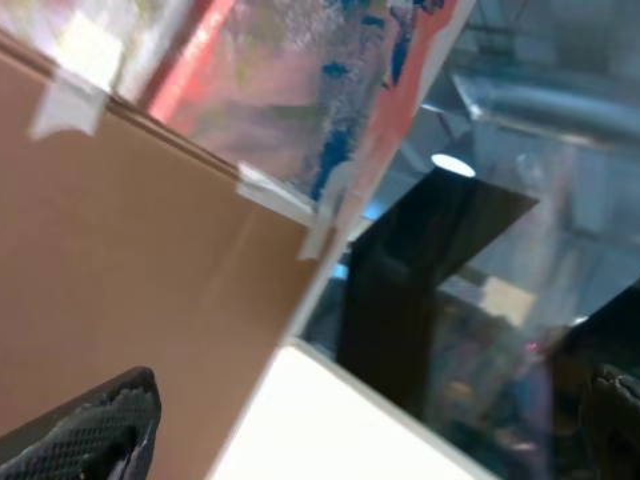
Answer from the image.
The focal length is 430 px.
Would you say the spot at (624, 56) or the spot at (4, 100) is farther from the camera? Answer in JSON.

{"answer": "spot at (624, 56)"}

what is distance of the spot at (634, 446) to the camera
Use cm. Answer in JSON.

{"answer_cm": 7.4}

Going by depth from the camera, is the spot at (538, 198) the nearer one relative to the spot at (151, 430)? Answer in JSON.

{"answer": false}

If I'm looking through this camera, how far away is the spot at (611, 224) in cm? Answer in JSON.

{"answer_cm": 62.9}

